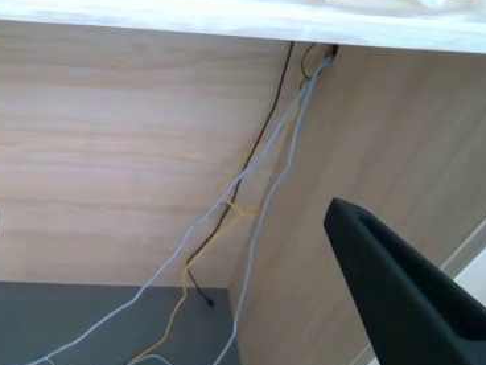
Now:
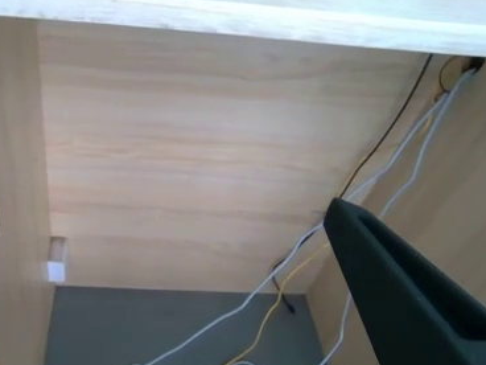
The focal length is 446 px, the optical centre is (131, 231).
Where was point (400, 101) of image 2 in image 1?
[275, 90]
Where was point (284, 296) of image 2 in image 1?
[200, 290]
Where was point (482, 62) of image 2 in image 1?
[337, 49]
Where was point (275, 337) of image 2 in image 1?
[189, 332]
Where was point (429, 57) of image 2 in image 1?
[291, 45]
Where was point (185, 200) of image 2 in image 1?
[83, 193]
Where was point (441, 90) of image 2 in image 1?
[304, 78]
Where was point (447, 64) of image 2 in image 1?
[307, 51]
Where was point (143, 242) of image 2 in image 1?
[52, 236]
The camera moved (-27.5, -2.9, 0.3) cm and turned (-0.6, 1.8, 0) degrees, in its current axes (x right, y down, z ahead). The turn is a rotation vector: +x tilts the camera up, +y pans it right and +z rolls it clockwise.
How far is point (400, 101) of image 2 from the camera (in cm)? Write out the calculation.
In image 1: (275, 90)
Lens distortion: small
Without the rotation = (275, 90) rotated by (0.6, -1.8, 0) degrees = (260, 86)
Parallax in x = 260 − 400 = -140 px
Pixels from centre = 260 − 131 = 129 px
Depth = (focal length × move right − pixels from centre × move ahead) / parallax = (446 × (-27.5) − 129 × 0.3) / (-140) = (-12265 − 38.7) / (-140) = -12303.7 / (-140) = 87.9 cm
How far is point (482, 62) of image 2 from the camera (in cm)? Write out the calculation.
In image 1: (337, 49)
Lens distortion: small
Without the rotation = (337, 49) rotated by (0.6, -1.8, 0) degrees = (321, 46)
Parallax in x = 321 − 482 = -161 px
Pixels from centre = 321 − 131 = 190 px
Depth = (focal length × move right − pixels from centre × move ahead) / parallax = (446 × (-27.5) − 190 × 0.3) / (-161) = (-12265 − 57) / (-161) = -12322 / (-161) = 76.5 cm
